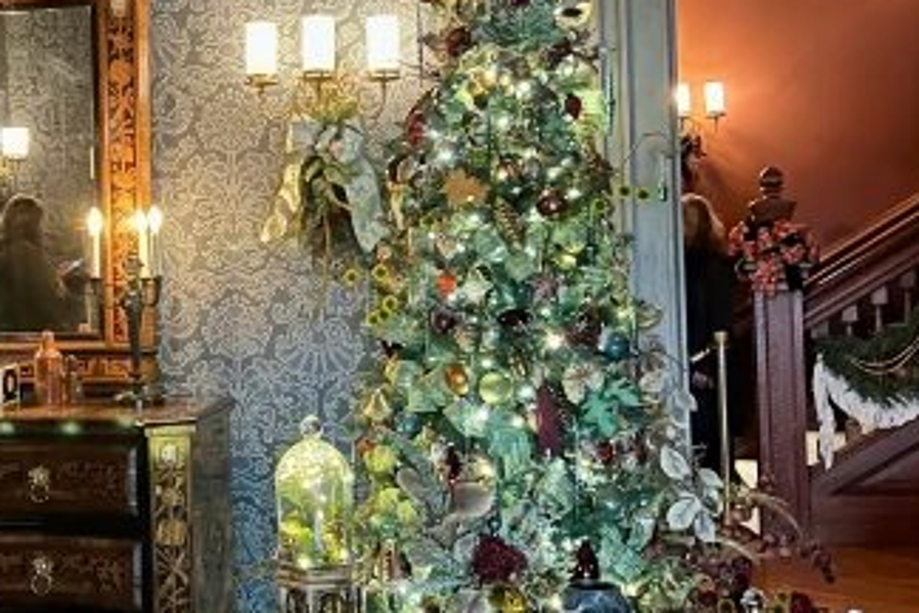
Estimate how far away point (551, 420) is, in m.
4.625
